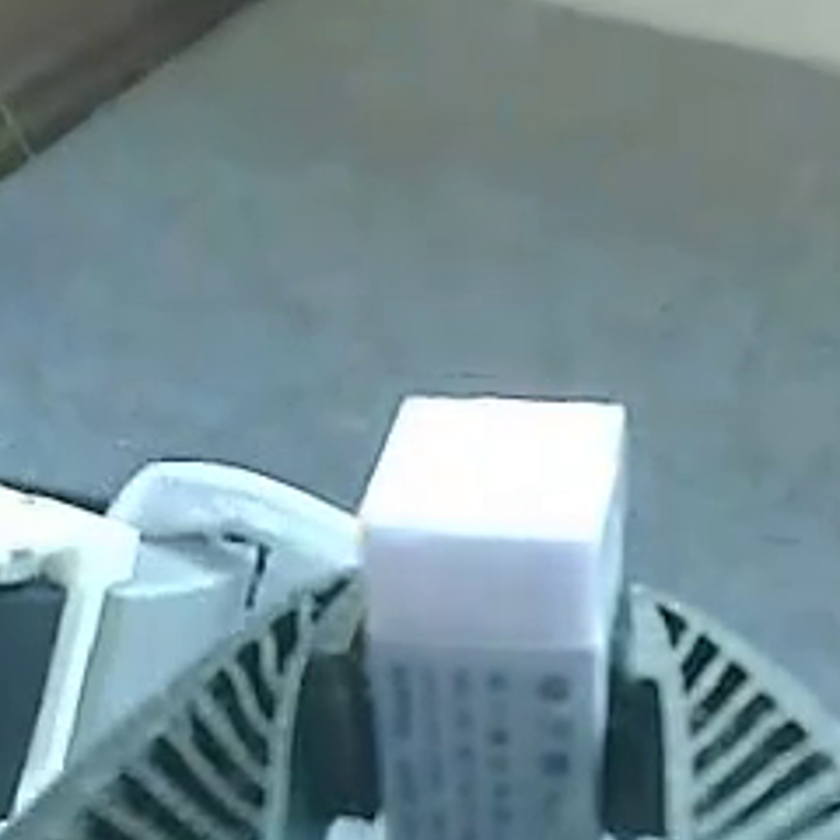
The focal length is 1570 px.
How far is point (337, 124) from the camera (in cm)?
70.4
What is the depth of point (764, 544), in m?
0.472
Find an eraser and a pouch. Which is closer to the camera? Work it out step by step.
Eraser: pixel (491, 761), depth ≈ 12.0 cm
Pouch: pixel (211, 533), depth ≈ 23.4 cm
Compare the depths: 12.0 < 23.4
Closer: eraser
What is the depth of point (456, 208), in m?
0.634
